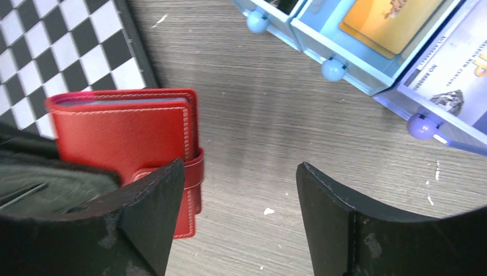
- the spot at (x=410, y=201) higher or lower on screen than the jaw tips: lower
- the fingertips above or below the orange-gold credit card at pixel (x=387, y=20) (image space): below
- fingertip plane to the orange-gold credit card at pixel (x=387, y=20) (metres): 0.121
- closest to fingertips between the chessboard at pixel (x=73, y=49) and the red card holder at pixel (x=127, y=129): red card holder
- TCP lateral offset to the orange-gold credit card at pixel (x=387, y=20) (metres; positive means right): 0.120
